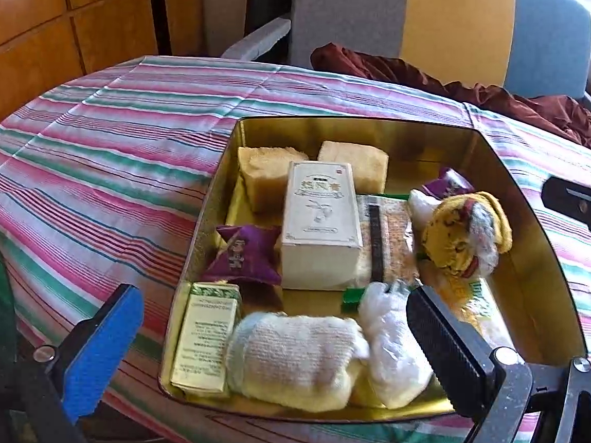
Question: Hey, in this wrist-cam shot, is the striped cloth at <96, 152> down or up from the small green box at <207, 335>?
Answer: up

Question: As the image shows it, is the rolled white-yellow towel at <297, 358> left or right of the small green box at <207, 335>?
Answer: right

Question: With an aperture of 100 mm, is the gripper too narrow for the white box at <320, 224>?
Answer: No.

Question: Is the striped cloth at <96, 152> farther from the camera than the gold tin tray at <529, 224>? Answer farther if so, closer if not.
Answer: farther

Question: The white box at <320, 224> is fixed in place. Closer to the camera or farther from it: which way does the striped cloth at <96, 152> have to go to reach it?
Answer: closer

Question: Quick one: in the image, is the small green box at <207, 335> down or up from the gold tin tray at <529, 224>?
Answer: down

